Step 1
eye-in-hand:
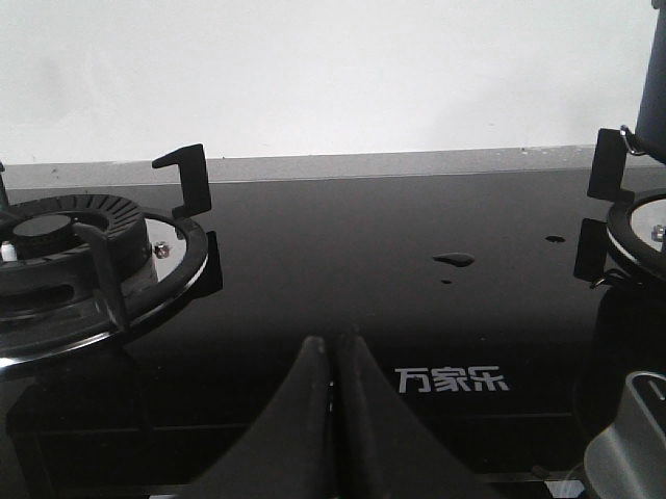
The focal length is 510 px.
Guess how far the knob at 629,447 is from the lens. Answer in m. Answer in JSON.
{"value_m": 0.159}
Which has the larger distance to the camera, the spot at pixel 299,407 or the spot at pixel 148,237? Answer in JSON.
{"value": "spot at pixel 148,237"}
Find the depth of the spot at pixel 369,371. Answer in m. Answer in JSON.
{"value_m": 0.087}
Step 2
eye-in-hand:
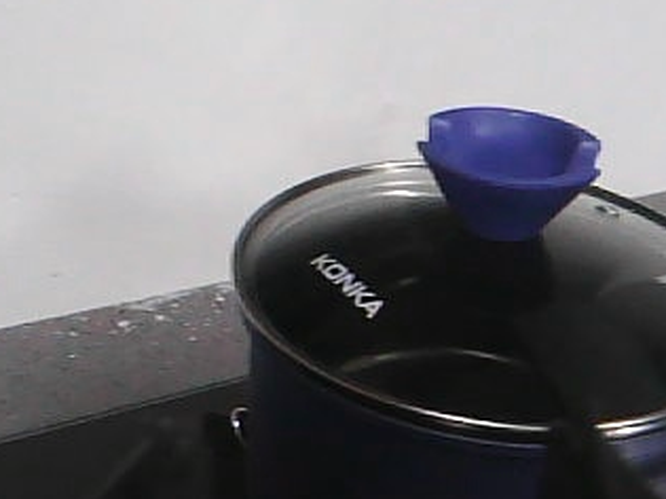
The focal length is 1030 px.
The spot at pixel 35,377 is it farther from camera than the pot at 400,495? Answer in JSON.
{"value": true}
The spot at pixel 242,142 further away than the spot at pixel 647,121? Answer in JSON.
{"value": false}
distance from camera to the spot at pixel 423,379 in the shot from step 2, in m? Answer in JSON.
{"value_m": 0.278}
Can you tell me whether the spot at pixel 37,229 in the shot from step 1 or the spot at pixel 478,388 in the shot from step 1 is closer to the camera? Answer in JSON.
{"value": "spot at pixel 478,388 in the shot from step 1"}
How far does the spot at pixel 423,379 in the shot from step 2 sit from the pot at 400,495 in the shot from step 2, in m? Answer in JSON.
{"value_m": 0.035}
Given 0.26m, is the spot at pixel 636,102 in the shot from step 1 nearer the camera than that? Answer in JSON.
{"value": false}
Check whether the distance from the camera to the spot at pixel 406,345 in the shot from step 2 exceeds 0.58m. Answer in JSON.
{"value": false}
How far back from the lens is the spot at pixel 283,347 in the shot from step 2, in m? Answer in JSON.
{"value_m": 0.294}
